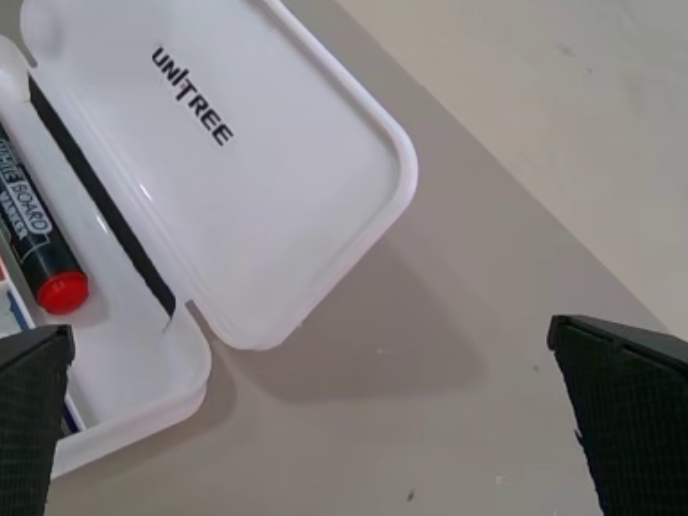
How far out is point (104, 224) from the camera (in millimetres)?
269

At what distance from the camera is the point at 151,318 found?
0.806 feet

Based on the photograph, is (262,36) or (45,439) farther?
(262,36)

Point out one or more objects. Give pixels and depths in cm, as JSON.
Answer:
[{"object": "marker", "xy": [13, 192], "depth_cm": 24.3}]

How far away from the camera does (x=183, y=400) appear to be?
0.726 ft

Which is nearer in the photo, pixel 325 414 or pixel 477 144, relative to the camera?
pixel 325 414

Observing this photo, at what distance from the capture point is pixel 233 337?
0.760 ft

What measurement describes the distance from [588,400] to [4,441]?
7.3 cm

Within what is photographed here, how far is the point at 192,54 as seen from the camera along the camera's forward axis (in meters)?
0.257

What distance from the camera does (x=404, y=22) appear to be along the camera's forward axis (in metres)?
0.465

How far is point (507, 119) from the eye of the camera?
0.420 m

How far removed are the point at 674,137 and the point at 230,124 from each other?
0.320m

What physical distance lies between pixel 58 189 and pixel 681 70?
438 millimetres

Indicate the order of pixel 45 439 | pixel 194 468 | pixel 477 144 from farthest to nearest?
pixel 477 144
pixel 194 468
pixel 45 439

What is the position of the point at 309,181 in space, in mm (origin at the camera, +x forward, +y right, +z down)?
(225, -11, -24)

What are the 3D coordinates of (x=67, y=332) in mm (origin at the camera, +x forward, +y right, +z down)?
(98, -40, 11)

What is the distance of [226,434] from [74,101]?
15.7 cm

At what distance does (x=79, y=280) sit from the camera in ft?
0.759
